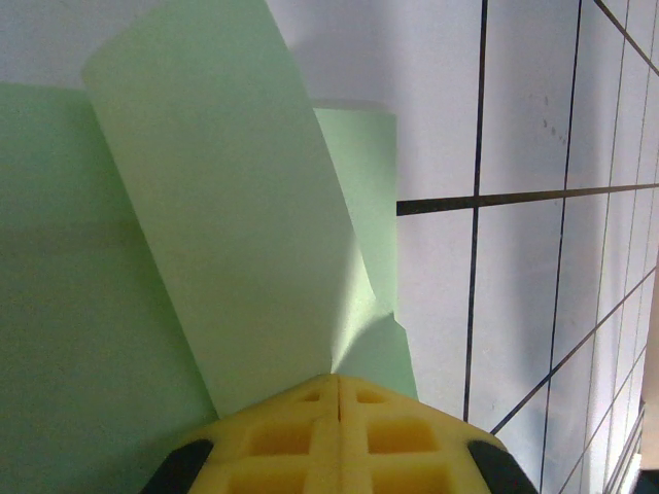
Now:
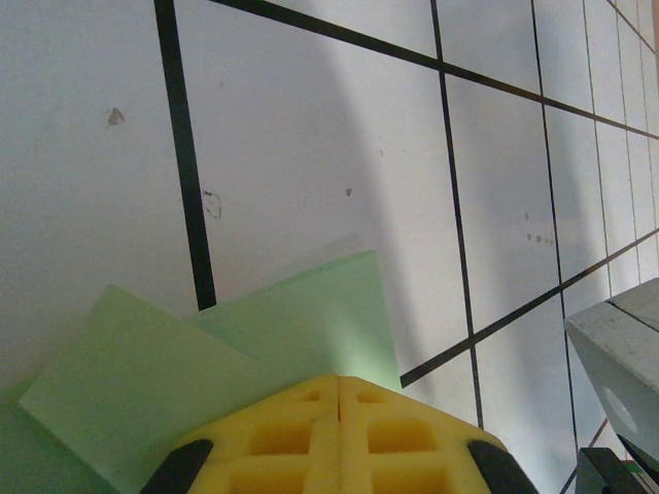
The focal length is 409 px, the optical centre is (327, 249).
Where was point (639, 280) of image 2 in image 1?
[632, 225]
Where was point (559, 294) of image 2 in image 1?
[562, 200]
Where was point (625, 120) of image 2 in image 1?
[651, 54]
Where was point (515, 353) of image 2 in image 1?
[513, 237]
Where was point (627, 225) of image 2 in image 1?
[632, 164]
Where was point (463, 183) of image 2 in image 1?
[491, 26]
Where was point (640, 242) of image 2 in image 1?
[640, 188]
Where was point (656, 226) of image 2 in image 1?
[655, 180]
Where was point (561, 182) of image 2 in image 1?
[583, 84]
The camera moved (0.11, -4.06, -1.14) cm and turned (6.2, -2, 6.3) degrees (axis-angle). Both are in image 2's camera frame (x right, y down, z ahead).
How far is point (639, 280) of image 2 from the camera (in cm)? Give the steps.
Same point in image 1: (632, 225)
Lens distortion: small
Without the rotation = (632, 225) rotated by (-6.2, 2, -6.3) degrees = (651, 234)
Shift in y = 234 - 280 = -46 px
Pixels from centre = 234 - 249 = -15 px
Depth = (focal length · move down - pixels from centre · move ahead) / shift = (409 · (-4.06) - (-15) · (-1.14)) / (-46) = (-1660.54 - 17.1) / (-46) = -1677.64 / (-46) = 36.5 cm
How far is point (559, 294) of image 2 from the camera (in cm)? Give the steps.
Same point in image 1: (562, 200)
Lens distortion: small
Without the rotation = (562, 200) rotated by (-6.2, 2, -6.3) degrees = (574, 217)
Shift in y = 217 - 294 = -77 px
Pixels from centre = 217 - 249 = -32 px
Depth = (focal length · move down - pixels from centre · move ahead) / shift = (409 · (-4.06) - (-32) · (-1.14)) / (-77) = (-1660.54 - 36.48) / (-77) = -1697.02 / (-77) = 22.0 cm
